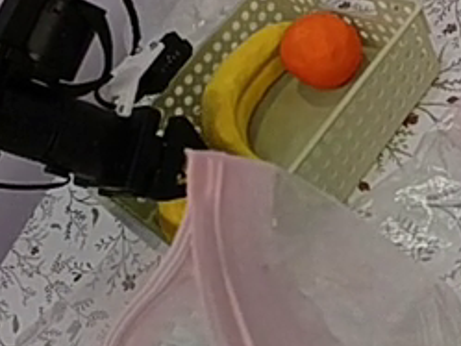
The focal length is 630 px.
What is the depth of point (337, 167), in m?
0.50
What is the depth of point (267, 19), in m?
0.64
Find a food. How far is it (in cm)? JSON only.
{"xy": [323, 45], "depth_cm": 56.2}
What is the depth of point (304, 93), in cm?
62.1
